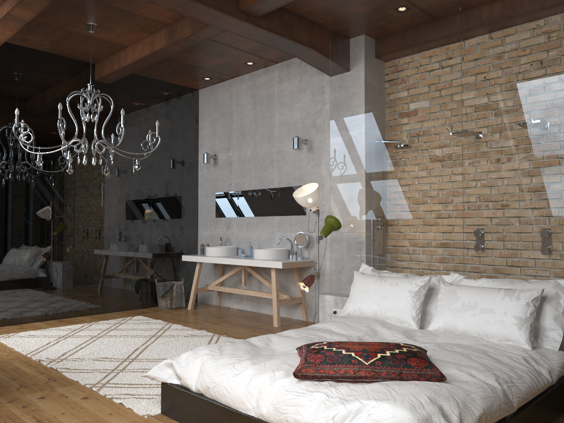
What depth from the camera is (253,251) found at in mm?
6494

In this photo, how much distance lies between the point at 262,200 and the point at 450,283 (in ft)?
11.3

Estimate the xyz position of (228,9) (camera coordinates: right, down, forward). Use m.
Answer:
(-0.48, -1.83, 4.41)

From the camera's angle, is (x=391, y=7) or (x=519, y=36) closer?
(x=519, y=36)

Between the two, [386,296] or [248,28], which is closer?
[386,296]

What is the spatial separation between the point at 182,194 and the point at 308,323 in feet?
9.62

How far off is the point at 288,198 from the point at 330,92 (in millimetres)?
1690

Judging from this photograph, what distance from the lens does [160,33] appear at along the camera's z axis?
17.8 feet

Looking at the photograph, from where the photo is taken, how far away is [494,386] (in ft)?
7.99

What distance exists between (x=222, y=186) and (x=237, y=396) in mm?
4998

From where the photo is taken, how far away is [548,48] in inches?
143

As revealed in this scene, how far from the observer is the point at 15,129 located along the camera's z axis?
19.2 ft

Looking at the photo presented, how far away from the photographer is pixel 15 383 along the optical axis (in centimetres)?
361

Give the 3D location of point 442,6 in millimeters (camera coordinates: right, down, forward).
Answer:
(1388, -1780, 4237)

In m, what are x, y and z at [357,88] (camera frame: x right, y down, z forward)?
(0.75, -1.22, 4.85)

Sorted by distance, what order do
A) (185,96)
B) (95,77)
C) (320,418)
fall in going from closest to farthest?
(320,418) < (95,77) < (185,96)

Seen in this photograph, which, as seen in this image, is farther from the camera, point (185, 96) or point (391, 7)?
point (185, 96)

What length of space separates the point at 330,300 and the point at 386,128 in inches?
68.4

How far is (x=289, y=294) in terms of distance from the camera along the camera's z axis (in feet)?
20.6

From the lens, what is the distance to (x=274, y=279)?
19.1ft

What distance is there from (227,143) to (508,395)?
218 inches

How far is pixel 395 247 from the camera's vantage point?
14.8 feet

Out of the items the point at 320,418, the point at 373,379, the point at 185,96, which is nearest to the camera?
the point at 320,418
